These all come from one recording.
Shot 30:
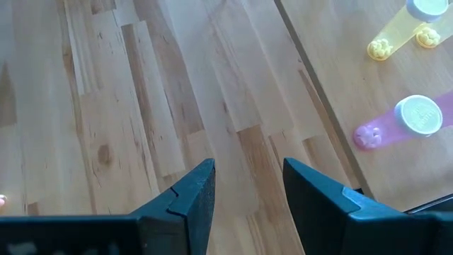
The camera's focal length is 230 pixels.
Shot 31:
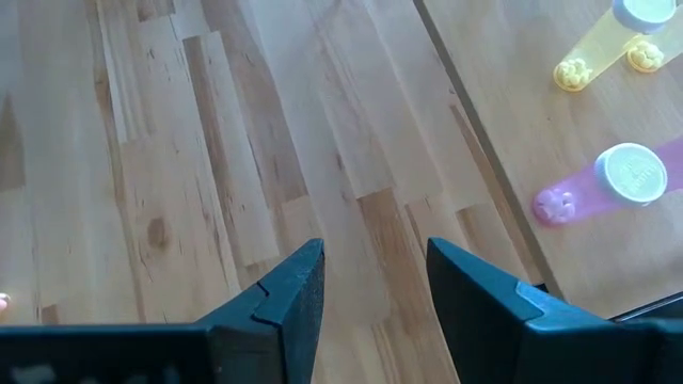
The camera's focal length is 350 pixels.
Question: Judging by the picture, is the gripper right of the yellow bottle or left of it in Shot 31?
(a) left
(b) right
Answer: a

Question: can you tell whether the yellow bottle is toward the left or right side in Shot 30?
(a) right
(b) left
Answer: a

